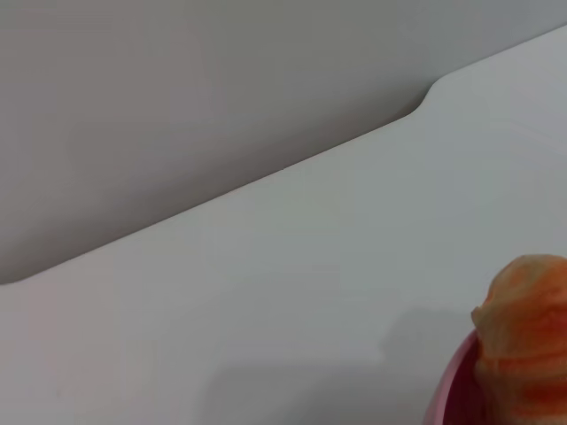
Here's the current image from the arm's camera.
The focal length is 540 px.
Query: Hey, which is nearer the camera, pixel column 508, row 187 or pixel column 398, row 390?
Result: Pixel column 398, row 390.
Query: If you measured from the camera, how much farther would pixel column 414, row 146 be than pixel column 46, row 324?
Result: Around 82 mm.
Query: In the actual world, pixel column 508, row 187 is how far from pixel column 398, row 390?
Result: Around 172 mm.
Query: What's the z-distance of pixel column 399, row 367 from the camera?
Result: Around 297 mm.
